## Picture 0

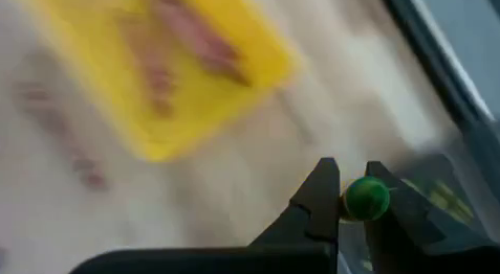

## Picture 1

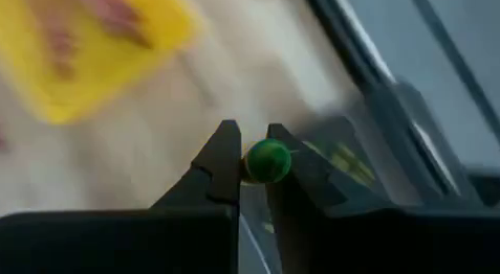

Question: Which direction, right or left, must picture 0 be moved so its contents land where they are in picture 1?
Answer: left

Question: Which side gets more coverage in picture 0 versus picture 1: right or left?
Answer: left

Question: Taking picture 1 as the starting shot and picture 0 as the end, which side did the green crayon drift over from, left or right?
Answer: left

